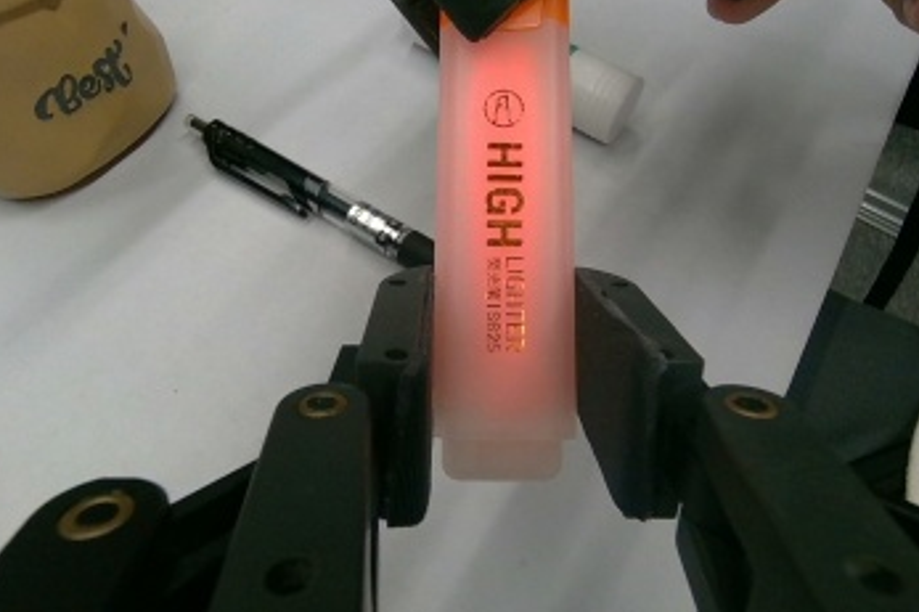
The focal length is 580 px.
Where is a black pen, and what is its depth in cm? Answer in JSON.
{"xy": [242, 157], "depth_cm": 19.6}
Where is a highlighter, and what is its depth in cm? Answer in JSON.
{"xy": [504, 377], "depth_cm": 9.3}
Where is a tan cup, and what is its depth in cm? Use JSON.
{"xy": [41, 78], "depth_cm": 16.4}
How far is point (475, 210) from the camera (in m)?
0.093
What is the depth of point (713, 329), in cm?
18.3
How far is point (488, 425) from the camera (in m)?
0.093
